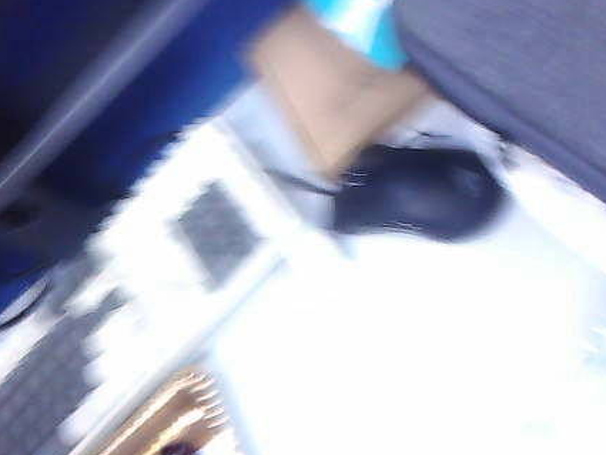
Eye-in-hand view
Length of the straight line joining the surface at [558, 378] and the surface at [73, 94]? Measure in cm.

32.7 cm

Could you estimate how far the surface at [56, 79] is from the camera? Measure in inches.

The depth is 15.3 in.

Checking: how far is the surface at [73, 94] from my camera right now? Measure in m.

Its depth is about 0.399 m.

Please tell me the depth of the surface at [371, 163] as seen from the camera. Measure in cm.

Roughly 44.4 cm.

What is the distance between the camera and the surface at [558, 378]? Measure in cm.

Estimated at 35.5 cm.

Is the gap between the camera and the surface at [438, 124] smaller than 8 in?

no

